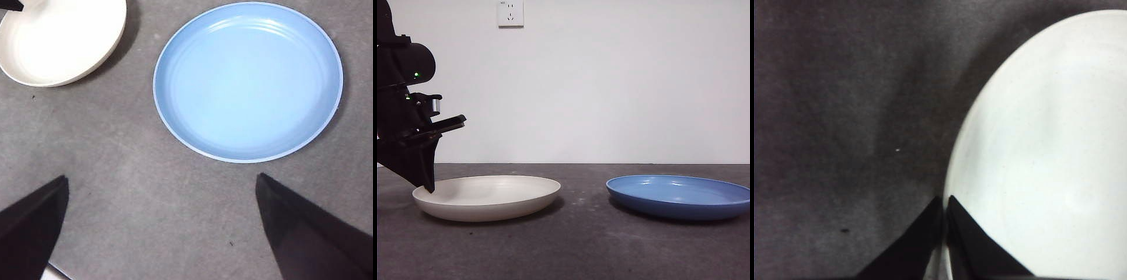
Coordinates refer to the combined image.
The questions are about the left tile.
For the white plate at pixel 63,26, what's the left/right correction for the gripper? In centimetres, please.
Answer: left by 14.4 cm
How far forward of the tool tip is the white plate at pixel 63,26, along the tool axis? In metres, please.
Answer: 0.378 m
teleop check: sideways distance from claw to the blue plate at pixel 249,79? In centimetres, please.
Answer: right by 10.0 cm
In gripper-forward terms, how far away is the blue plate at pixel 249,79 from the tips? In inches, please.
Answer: 10.0 in
